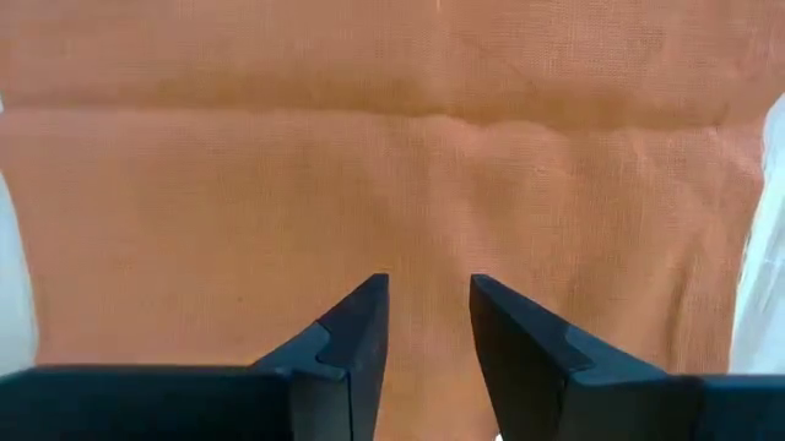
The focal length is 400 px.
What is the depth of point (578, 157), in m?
0.12
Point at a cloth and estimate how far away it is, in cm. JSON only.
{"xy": [265, 148], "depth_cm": 12.0}
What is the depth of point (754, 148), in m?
0.13
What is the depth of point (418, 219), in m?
0.13
